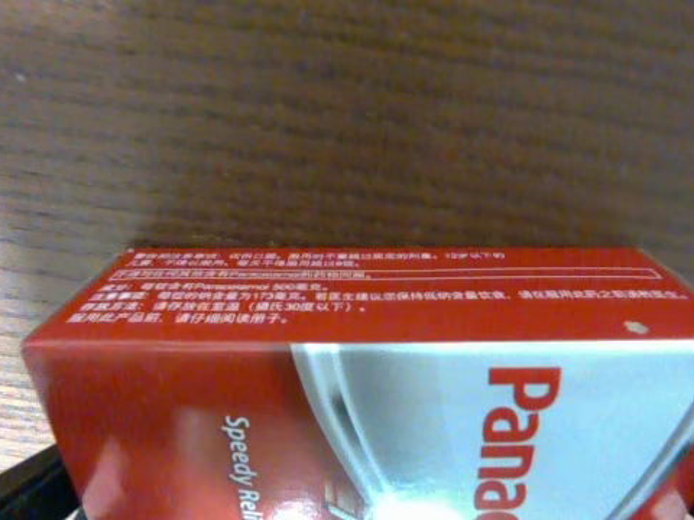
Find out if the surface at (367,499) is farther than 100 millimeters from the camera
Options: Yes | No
No
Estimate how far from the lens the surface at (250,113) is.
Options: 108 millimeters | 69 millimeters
69 millimeters
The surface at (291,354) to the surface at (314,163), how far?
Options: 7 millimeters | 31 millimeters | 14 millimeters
31 millimeters
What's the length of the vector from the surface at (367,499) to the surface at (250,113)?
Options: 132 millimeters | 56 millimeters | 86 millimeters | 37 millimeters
56 millimeters
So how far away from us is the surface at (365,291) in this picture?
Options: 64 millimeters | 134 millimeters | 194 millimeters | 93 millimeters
64 millimeters
